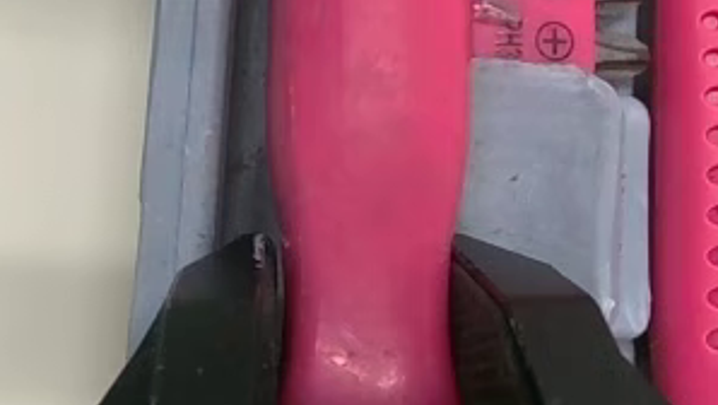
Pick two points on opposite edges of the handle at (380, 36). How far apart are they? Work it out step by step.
Physical size ~ 2.0 cm
Edge pixels: (272, 34), (469, 39)
Size in the image = sqrt((469 - 272)**2 + (39 - 34)**2) = 197 px
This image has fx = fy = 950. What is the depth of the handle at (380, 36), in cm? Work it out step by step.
Depth = focal length * physical size / size in the image = 950 * 2.0 / 197 = 9.6 cm
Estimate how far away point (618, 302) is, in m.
0.11
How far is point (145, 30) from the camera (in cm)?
11.9
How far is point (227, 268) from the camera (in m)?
0.09
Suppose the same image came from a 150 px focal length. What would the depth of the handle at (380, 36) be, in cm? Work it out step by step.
Depth = focal length * physical size / size in the image = 150 * 2.0 / 197 = 1.5 cm
